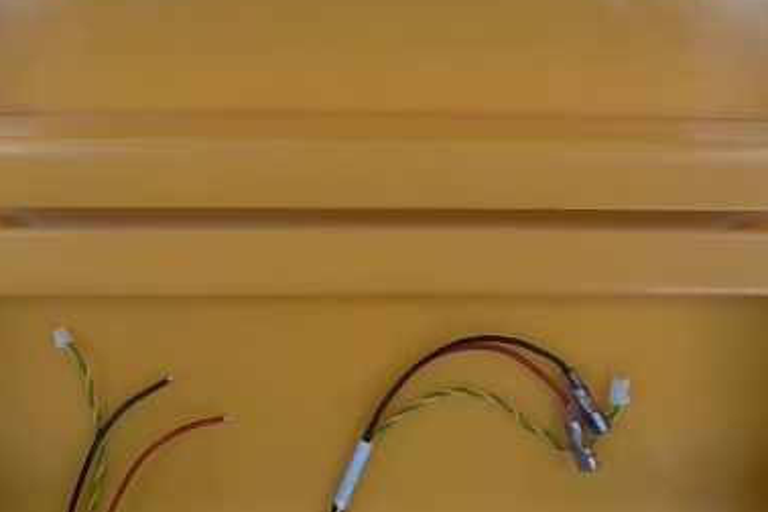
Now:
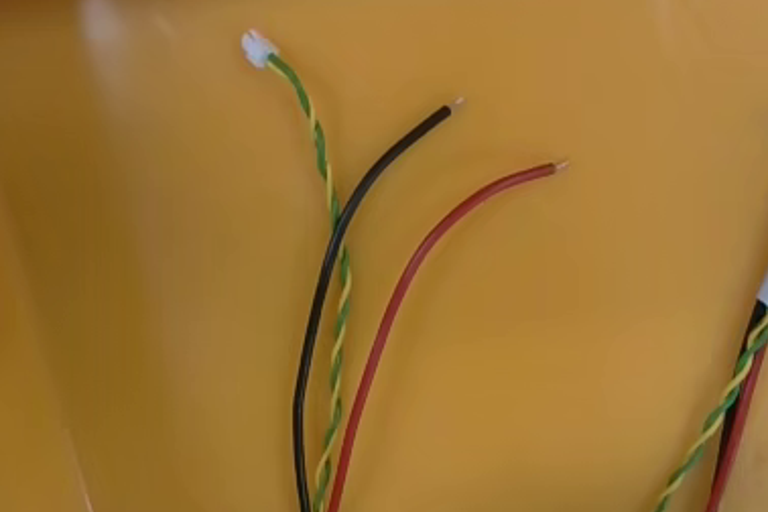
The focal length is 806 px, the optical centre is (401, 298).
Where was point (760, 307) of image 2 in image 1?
[334, 506]
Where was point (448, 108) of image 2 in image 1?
[166, 381]
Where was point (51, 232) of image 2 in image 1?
out of view
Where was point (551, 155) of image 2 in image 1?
[223, 411]
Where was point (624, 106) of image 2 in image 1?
[264, 391]
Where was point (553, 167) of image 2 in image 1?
[222, 418]
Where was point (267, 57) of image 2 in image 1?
[66, 343]
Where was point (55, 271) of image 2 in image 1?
out of view
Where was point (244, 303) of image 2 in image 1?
[39, 471]
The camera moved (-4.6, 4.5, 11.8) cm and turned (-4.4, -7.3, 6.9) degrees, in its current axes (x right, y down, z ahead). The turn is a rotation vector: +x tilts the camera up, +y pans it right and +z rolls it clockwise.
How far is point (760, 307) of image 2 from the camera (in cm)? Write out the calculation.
Same point in image 1: (334, 506)
Lens distortion: small
Without the rotation = (334, 506) rotated by (4.4, 7.3, -6.9) degrees = (458, 441)
Shift in x = 458 - 760 = -302 px
Pixels from centre = 458 - 401 = 57 px
Depth = (focal length × move right - pixels from centre × move ahead) / shift = (806 × (-4.6) - 57 × 11.8) / (-302) = (-3707.6 - 672.6) / (-302) = -4380.2 / (-302) = 14.5 cm
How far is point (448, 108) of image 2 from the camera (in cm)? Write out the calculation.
Same point in image 1: (166, 381)
Lens distortion: small
Without the rotation = (166, 381) rotated by (4.4, 7.3, -6.9) degrees = (282, 338)
Shift in y = 338 - 108 = 230 px
Pixels from centre = 338 - 298 = 40 px
Depth = (focal length × move down - pixels from centre × move ahead) / shift = (806 × 4.5 - 40 × 11.8) / 230 = (3627 - 472) / 230 = 3155 / 230 = 13.7 cm
